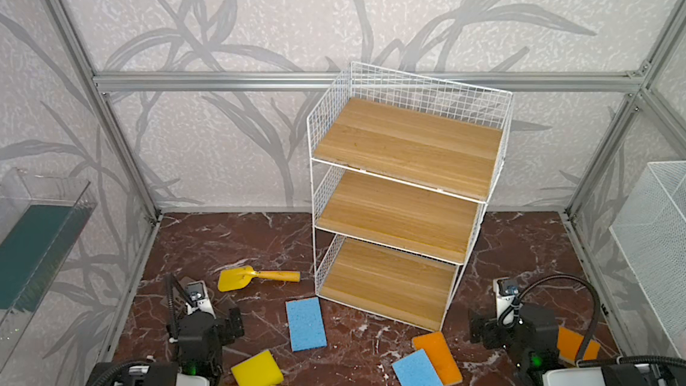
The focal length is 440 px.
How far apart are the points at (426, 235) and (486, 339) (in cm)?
23.9
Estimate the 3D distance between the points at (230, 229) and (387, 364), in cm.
56.4
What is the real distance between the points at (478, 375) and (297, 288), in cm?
45.7
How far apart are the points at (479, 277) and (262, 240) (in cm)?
56.5
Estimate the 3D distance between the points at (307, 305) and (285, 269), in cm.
13.4
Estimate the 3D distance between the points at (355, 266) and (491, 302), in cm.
33.5
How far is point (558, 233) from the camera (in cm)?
119.5
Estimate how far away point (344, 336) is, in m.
0.988
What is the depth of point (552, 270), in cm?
111.1
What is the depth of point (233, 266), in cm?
112.2
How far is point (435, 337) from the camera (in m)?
0.969
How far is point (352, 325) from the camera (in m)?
1.012
